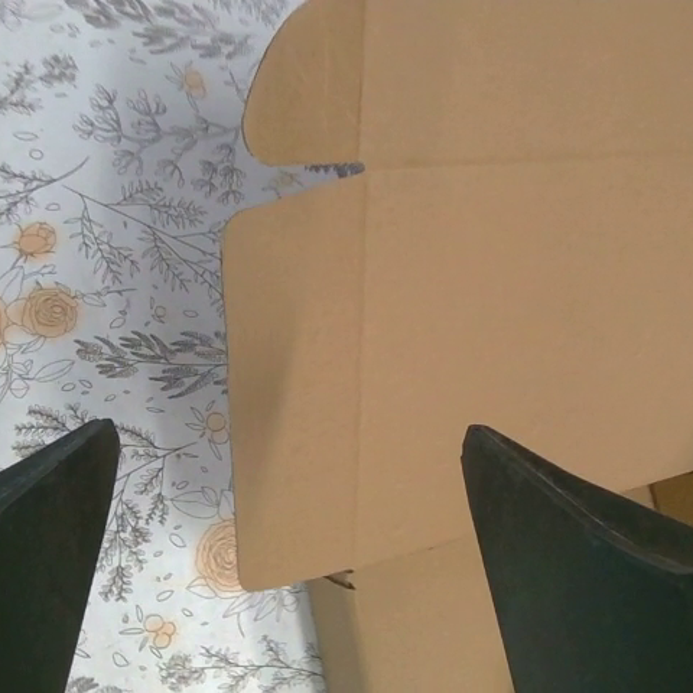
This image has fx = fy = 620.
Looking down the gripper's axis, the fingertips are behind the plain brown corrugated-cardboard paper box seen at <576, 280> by 0.120 m.
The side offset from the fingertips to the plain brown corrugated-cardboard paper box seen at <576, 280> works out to 0.124 m right.
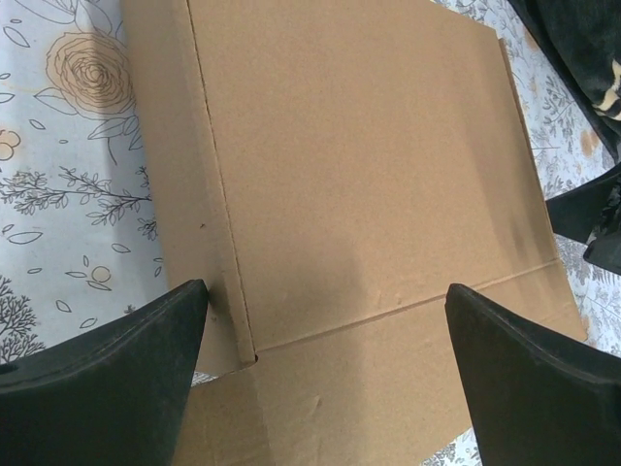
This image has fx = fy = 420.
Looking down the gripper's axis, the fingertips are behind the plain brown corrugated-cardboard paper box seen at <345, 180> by 0.057 m.
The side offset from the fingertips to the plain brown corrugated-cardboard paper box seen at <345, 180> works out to 0.007 m right.
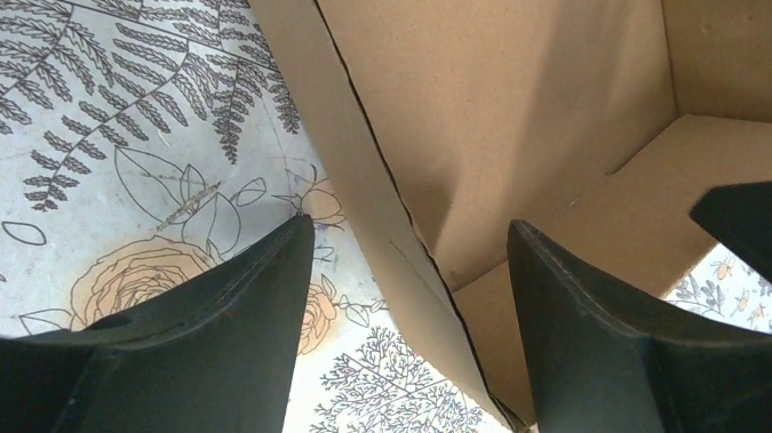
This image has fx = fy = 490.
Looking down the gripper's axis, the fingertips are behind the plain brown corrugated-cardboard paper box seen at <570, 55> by 0.082 m.
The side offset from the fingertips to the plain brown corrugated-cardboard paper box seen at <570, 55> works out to 0.063 m right.
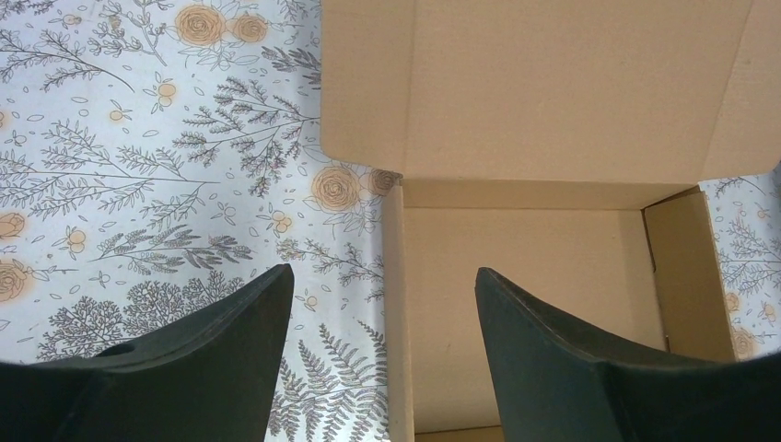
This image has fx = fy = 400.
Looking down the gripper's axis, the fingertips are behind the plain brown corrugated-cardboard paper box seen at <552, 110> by 0.160 m.
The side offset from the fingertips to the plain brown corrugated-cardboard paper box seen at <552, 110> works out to 0.115 m right.
